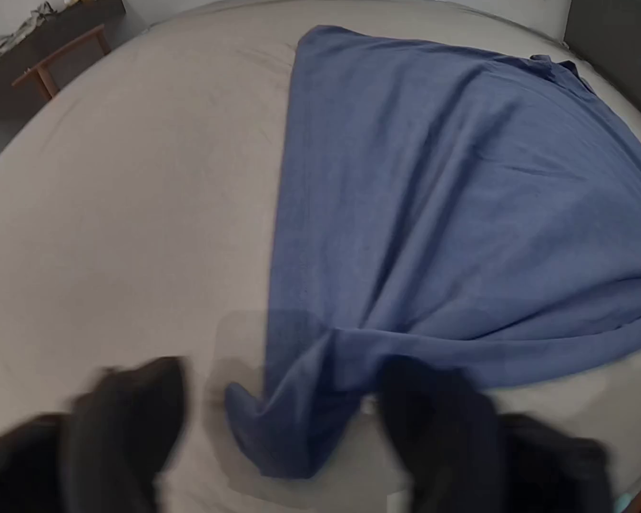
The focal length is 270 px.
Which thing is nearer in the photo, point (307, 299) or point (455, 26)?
point (307, 299)

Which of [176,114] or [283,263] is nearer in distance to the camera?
[283,263]

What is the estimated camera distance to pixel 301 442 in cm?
10.6

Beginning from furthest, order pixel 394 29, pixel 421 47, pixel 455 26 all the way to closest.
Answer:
pixel 455 26, pixel 394 29, pixel 421 47

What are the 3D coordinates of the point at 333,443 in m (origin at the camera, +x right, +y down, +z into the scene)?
(0.010, 0.096, 0.119)

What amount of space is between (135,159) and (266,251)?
0.168 metres

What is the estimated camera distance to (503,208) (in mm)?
196

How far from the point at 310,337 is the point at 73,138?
0.393 metres

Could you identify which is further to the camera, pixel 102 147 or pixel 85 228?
pixel 102 147

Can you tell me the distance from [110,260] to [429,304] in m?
0.211

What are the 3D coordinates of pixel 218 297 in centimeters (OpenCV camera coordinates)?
(-5.3, 2.2, 13.5)

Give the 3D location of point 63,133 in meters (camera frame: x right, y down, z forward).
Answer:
(-0.378, -0.181, 0.248)

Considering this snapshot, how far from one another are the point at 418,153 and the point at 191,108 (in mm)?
229

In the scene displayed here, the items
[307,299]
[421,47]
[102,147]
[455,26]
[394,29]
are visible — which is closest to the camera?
[307,299]

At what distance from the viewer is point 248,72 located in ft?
0.910

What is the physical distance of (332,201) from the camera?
0.167 metres

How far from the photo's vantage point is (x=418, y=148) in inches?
7.47

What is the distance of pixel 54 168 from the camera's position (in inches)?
8.07

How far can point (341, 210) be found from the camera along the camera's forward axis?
16.4cm

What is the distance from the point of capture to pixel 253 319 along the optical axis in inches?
5.11

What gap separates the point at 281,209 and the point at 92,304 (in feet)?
0.455

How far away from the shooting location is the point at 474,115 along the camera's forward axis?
0.216m

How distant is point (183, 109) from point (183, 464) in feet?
1.013
